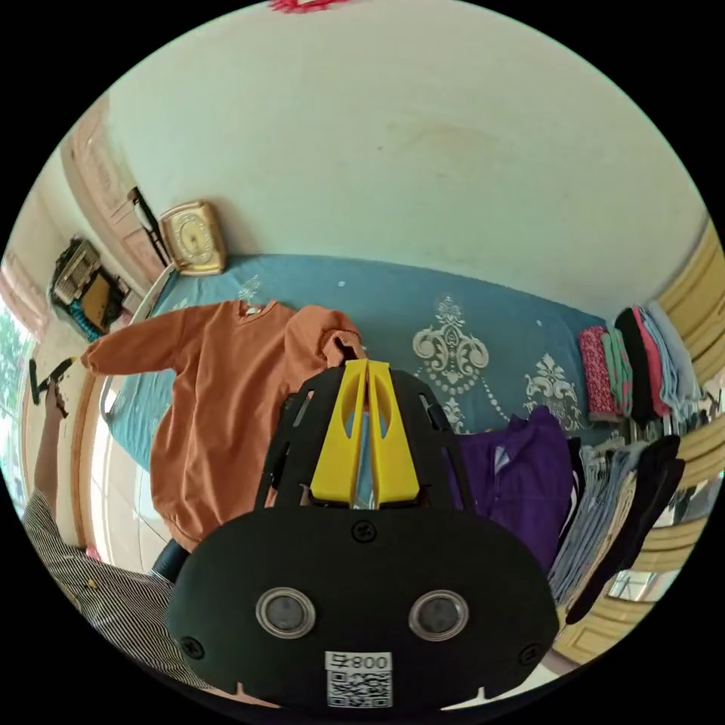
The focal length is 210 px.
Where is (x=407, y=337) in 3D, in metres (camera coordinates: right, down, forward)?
(0.124, -0.098, 0.630)

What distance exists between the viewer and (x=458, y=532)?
43 millimetres

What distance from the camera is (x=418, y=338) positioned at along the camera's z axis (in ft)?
2.057

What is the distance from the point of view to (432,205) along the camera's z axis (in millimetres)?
513

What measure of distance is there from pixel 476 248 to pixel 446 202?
0.649 feet

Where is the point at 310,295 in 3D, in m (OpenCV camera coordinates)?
(-0.196, -0.263, 0.708)

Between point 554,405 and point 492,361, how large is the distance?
0.880ft

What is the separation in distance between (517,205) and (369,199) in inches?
18.01

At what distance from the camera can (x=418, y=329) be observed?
639mm

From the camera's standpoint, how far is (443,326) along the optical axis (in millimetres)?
640

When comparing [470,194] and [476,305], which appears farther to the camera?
[476,305]

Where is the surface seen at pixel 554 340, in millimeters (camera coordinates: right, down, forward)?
(698, -111, 597)

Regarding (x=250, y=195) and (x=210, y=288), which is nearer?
(x=250, y=195)

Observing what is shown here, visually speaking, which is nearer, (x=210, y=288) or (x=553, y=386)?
(x=553, y=386)

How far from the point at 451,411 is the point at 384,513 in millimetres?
544

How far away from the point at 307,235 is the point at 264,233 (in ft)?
0.647

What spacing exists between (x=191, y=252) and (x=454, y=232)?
3.783 feet

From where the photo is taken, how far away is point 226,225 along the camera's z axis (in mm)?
669

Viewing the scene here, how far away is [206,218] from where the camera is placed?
22.62 inches

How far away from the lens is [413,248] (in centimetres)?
68.1

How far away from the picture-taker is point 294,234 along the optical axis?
70.6cm
